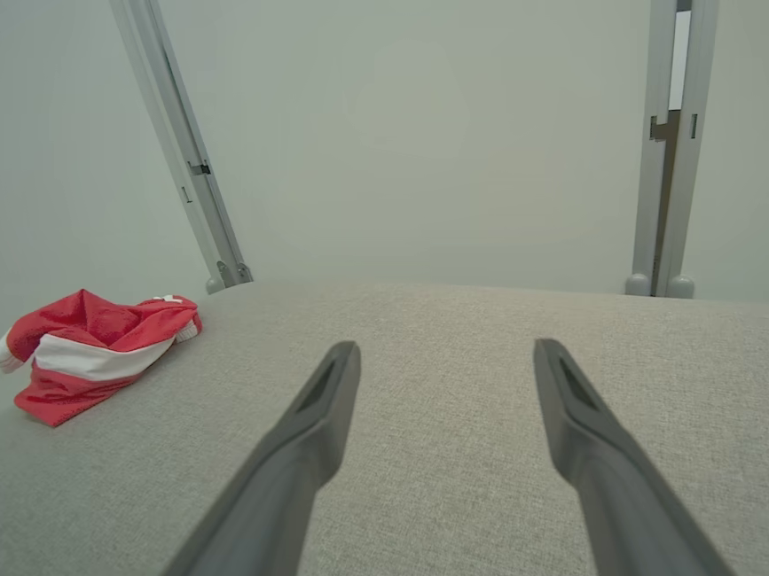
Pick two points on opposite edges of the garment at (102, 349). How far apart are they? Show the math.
Real size ~ 10.2 cm
Edges: (72, 294), (123, 386)
Size in pixels = sqrt((123 - 72)**2 + (386 - 294)**2) = 105 px
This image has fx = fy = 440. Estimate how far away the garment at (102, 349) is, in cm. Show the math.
Depth = focal length * real size / size in pixels = 440 * 10.2 / 105 = 42.7 cm
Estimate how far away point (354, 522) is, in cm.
25.0
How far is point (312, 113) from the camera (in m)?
0.907
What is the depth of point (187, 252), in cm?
100.5
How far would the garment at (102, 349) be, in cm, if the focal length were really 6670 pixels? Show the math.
Depth = focal length * real size / size in pixels = 6670 * 10.2 / 105 = 647.9 cm
